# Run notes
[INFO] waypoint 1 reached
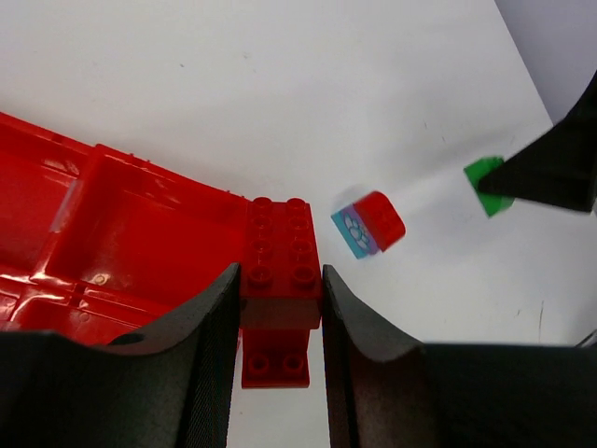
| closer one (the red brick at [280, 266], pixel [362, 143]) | the red brick at [280, 266] |
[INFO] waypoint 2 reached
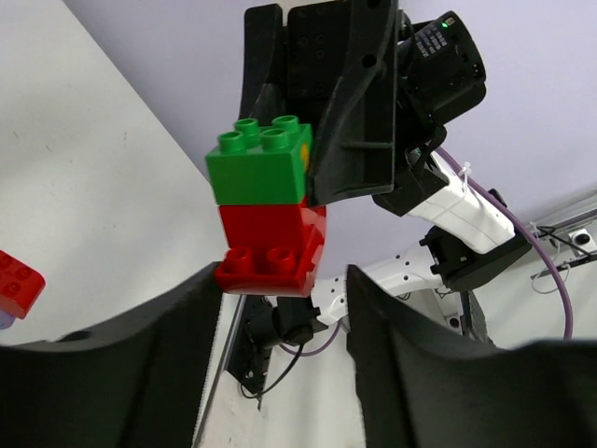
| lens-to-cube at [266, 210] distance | 12.8 cm |
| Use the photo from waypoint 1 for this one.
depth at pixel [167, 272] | 37.1 cm |
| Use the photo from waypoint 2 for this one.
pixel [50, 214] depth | 41.7 cm |
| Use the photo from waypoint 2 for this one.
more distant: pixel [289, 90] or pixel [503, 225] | pixel [503, 225] |
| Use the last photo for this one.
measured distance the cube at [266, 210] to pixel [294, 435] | 64.2 cm |
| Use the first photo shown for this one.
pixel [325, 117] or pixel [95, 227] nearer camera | pixel [95, 227] |
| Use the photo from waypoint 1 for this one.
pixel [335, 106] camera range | 49.2 cm |
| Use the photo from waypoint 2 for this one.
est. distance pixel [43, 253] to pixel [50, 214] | 5.2 cm |
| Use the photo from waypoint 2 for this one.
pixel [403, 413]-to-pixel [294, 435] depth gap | 58.2 cm |
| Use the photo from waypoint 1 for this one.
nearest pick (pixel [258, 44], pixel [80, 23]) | pixel [80, 23] |
